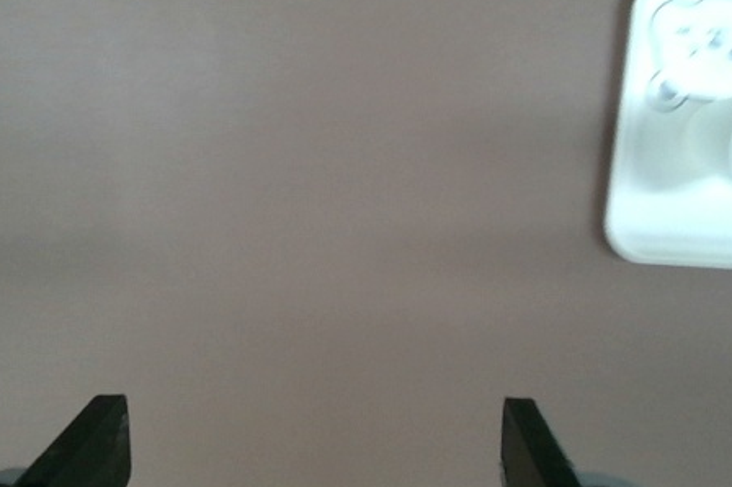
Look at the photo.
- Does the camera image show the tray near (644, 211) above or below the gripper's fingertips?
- The tray near (644, 211) appears above the gripper's fingertips in the camera image.
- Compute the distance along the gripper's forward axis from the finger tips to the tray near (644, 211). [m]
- 0.331 meters or so.
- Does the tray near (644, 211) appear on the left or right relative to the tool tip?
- Right for the tray near (644, 211).
